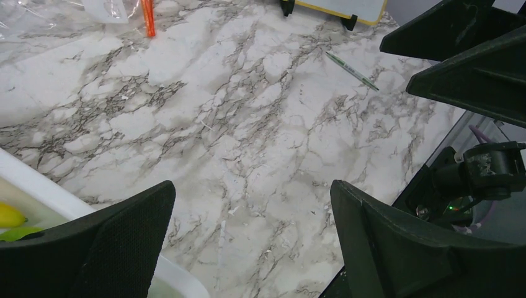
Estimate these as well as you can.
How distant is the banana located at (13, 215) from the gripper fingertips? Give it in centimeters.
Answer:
28.4 centimeters
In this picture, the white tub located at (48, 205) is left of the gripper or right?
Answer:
left
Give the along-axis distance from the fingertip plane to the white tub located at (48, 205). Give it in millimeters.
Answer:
14 millimeters
